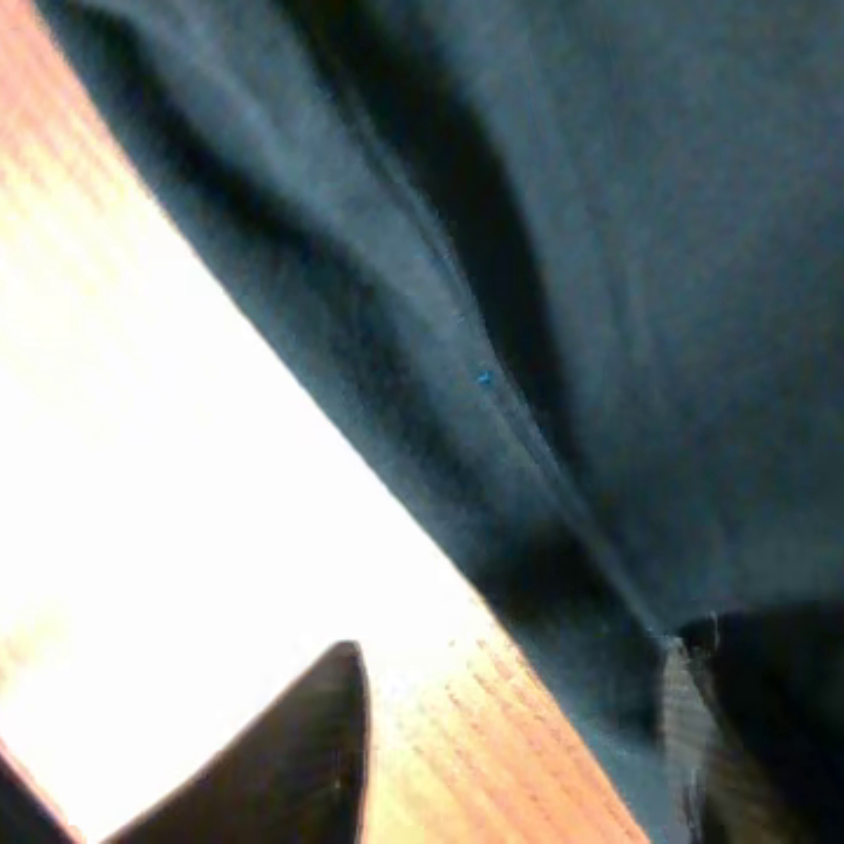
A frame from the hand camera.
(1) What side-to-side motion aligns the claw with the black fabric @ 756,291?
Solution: right by 2.5 cm
